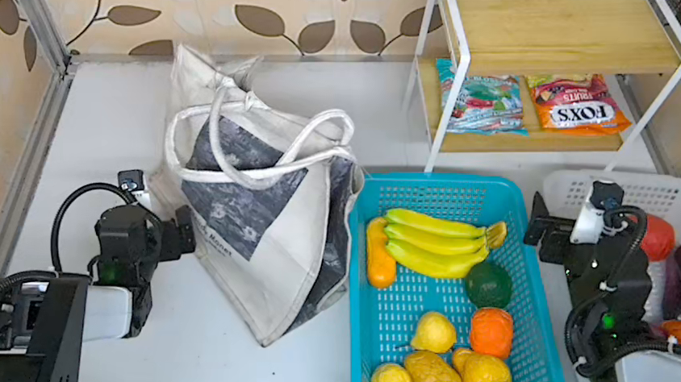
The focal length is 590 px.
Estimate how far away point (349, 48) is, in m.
1.259
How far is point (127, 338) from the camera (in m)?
0.679
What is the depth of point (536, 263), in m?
0.834
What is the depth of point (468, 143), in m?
0.889
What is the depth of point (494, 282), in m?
0.856
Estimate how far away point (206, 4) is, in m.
1.159
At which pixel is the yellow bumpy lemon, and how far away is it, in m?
(432, 375), 0.792 m
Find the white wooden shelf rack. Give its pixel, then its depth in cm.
(501, 22), 81.8 cm
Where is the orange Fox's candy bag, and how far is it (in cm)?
(568, 105), 90.8 cm
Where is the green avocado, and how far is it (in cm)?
(488, 284), 85.6 cm
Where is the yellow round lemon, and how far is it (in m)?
(487, 378), 0.775 m
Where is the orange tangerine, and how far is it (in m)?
(492, 330), 0.818 m
